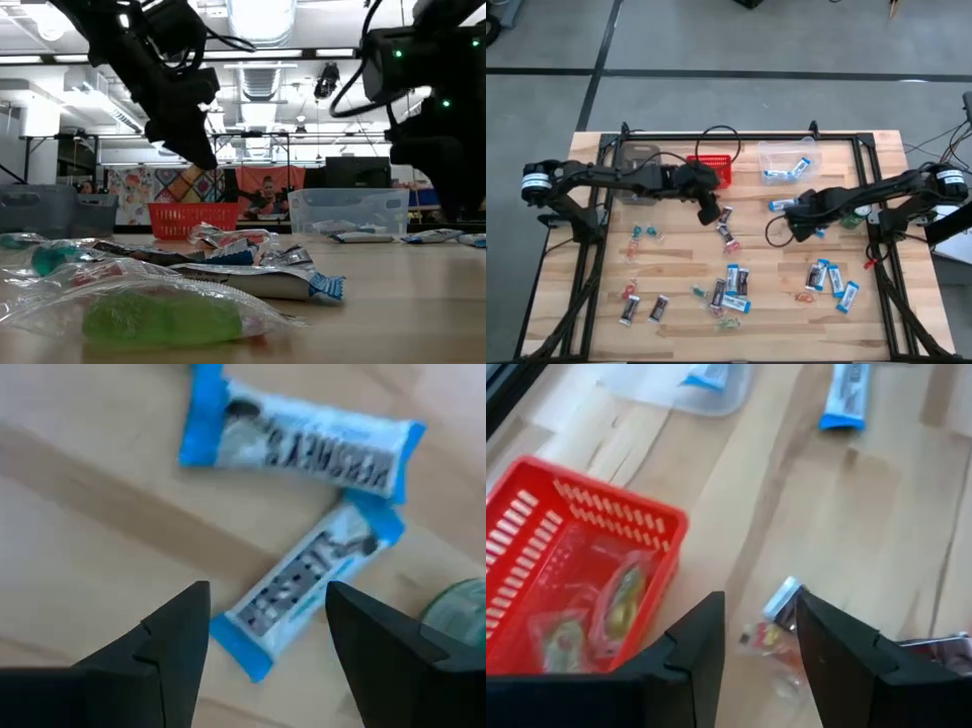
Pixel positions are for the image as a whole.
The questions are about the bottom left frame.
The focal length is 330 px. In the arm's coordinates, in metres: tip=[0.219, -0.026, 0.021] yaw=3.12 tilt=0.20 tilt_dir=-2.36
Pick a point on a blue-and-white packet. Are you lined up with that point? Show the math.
Blue-and-white packet: pixel (304, 591)
Going straight down, the gripper lands at: (263, 574)
Gap right in the picture ≈ 0.016 m
Gap up in the picture ≈ -0.008 m
Picture right, in the arm's axes = (cos(yaw), sin(yaw)) = (cos(3.12), sin(3.12)) = (-1.000, 0.022)
Picture up, in the arm's axes = (-sin(yaw), cos(yaw)) = (-0.022, -1.000)
Move = gap right × picture right + gap up × picture up = 0.016 × (-1.000, 0.022) + (-0.008) × (-0.022, -1.000) = (-0.016, 0.008) m
Target = tip + move = (0.219, -0.026) + (-0.016, 0.008) = (0.203, -0.018) m
Distance to move = √((-0.016)² + 0.008²) = 0.018 m
Lined up (within 0.02 m)? 0.018 < 0.02, so yes
